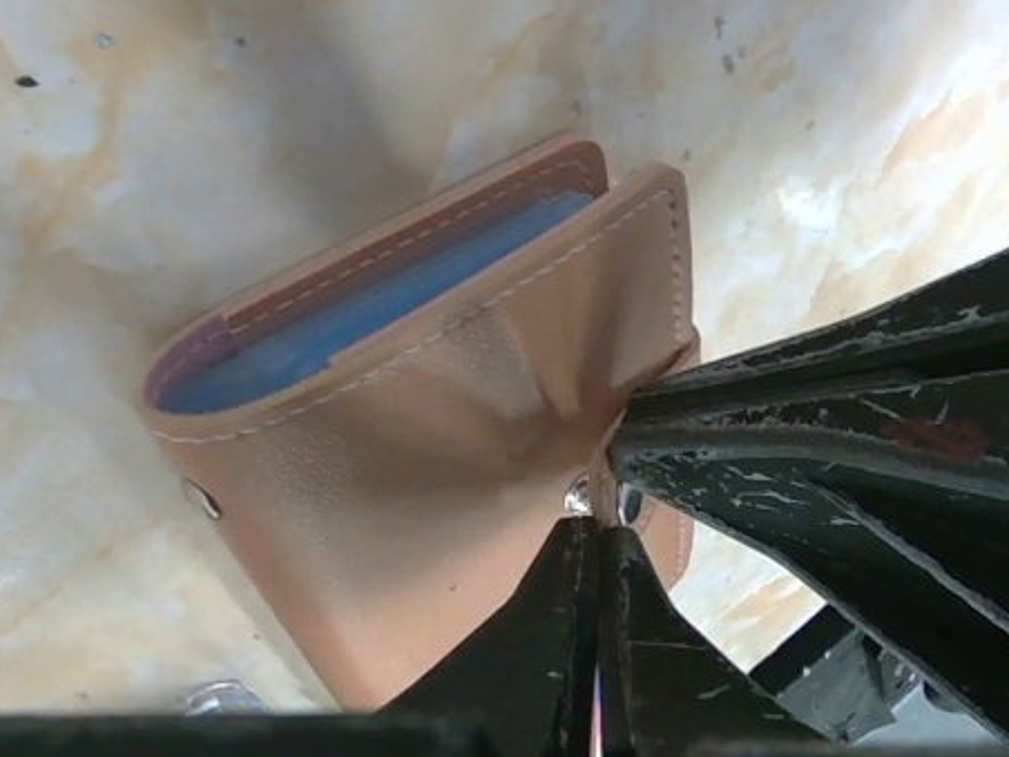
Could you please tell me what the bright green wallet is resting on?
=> The wallet is actually tan, and it's resting on a marbled surface.
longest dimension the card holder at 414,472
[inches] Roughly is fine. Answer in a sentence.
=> It's 3 inches long.
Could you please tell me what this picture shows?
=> It shows a dark gripper pinching the side of a tan, leather-look wallet on a marbled surface.
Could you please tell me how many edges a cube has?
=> Twelve edges.
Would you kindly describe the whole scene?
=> A tan wallet with pale stitching and metal snaps sits on a cream, white and orange-brown marbled surface, with something blue visible inside its open top. Scuffed black gripper fingers reach in from the right and bottom and pinch the wallet's side. A few small dark specks are scattered on the surface.
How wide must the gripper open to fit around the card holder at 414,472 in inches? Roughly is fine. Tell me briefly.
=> Looks like 2 inches.
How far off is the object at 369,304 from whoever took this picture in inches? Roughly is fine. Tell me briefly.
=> Looks like 5 inches.
